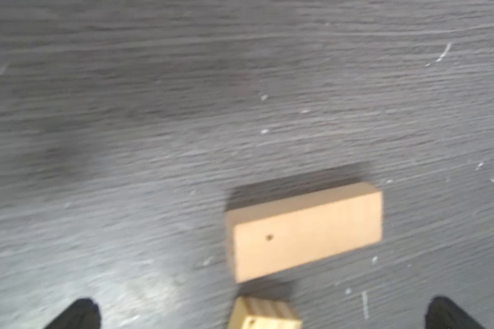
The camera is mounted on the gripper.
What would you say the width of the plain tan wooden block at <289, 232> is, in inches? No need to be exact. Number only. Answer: 1
